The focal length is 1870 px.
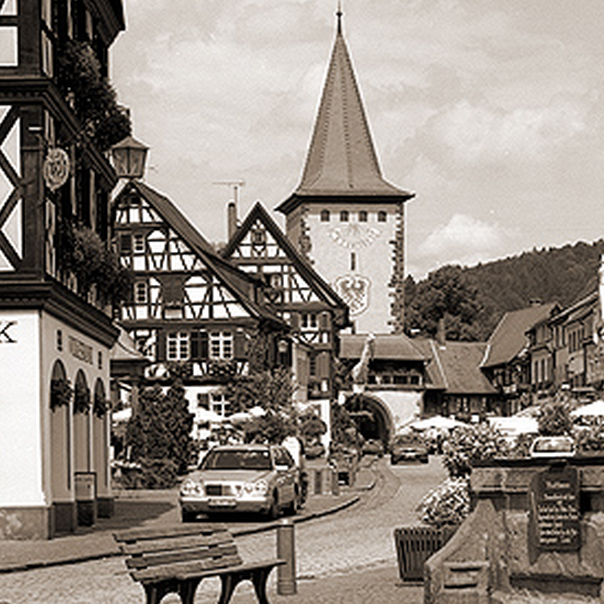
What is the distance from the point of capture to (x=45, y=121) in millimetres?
29379

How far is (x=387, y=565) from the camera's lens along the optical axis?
23560 millimetres

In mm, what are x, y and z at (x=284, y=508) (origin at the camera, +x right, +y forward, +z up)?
(-358, 38448, -4241)

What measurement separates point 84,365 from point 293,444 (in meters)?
26.9

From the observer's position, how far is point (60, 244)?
31171mm

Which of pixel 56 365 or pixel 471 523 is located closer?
pixel 471 523

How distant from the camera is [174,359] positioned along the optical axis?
77.3 m

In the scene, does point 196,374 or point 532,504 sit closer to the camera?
point 532,504

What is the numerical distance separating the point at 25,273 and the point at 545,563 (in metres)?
18.5

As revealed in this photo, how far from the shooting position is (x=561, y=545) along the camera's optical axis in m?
11.6

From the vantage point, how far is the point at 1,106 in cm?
2929

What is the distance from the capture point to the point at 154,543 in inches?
628

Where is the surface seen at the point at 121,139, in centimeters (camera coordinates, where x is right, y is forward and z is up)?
(-340, 3570, 308)

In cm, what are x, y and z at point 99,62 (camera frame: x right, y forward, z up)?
(-387, 3631, 460)

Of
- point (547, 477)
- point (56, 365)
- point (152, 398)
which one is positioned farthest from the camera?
point (152, 398)

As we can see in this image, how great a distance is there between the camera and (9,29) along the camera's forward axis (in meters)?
29.2

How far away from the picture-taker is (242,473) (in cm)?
3603

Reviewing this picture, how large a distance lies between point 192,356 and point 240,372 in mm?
2897

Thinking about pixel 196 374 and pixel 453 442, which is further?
pixel 196 374

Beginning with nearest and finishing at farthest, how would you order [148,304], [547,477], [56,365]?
[547,477]
[56,365]
[148,304]

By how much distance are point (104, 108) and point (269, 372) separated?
4043 cm

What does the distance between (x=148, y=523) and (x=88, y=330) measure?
3.83 m

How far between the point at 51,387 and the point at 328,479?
78.9 ft
